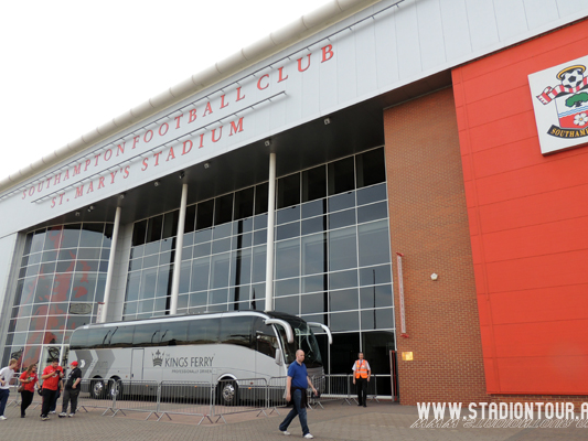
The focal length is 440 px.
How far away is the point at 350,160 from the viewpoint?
21702mm

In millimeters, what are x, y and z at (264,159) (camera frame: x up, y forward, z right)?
(3105, 22548, -1505)

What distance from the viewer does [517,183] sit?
44.0 feet

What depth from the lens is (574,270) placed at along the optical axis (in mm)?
11929

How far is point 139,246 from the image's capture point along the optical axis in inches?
1214

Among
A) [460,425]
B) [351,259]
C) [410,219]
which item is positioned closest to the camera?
[460,425]

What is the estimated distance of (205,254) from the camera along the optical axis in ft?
86.0

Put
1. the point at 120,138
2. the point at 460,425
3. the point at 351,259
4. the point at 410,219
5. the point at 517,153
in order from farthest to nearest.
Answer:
1. the point at 120,138
2. the point at 351,259
3. the point at 410,219
4. the point at 517,153
5. the point at 460,425

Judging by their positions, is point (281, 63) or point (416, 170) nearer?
point (416, 170)

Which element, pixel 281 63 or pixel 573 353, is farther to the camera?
pixel 281 63

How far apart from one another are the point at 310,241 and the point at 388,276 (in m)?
4.63

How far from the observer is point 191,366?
1690 cm

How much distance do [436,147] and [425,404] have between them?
8.97 meters

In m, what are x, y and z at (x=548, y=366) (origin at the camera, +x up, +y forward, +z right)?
(-3.92, 11.78, 6.83)

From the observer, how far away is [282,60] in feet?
68.2

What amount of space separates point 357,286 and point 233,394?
22.5ft

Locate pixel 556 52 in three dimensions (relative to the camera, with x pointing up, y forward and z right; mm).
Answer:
(5243, 13692, 8182)

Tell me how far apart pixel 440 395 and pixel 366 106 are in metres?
11.1

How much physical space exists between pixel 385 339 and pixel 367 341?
2.62 feet

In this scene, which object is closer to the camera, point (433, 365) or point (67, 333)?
point (433, 365)

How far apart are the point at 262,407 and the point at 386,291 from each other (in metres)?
7.34

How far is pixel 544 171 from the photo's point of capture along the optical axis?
13.0 m

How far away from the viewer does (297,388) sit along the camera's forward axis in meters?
8.75
